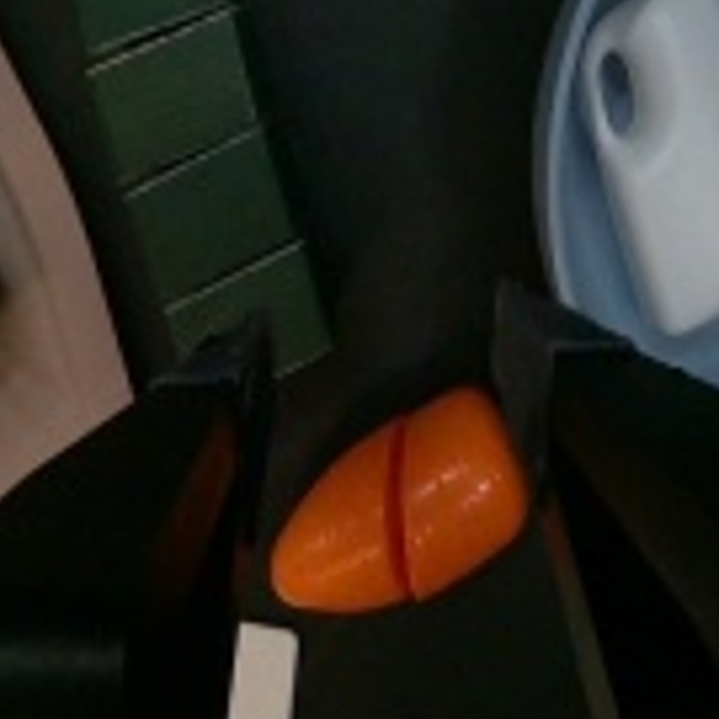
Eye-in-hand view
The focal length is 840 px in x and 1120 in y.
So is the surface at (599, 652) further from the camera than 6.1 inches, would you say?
No
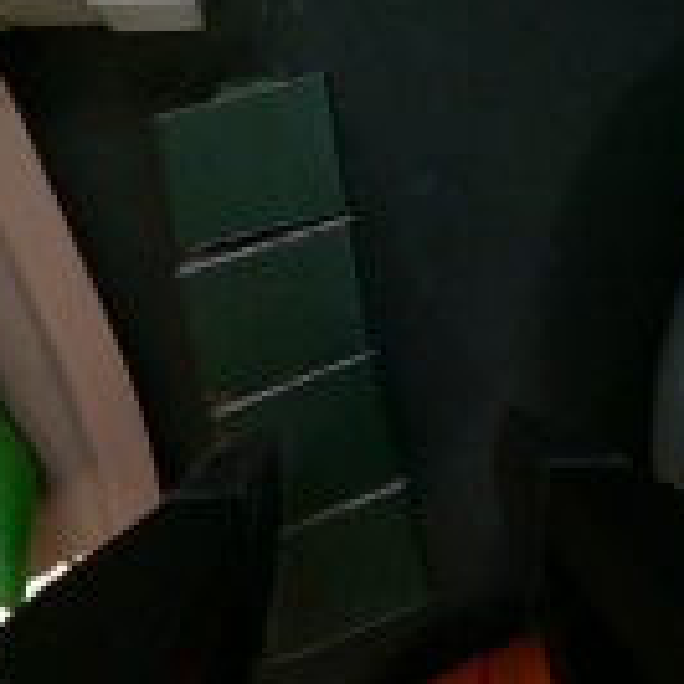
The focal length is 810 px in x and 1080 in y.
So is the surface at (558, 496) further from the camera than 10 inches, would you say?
No
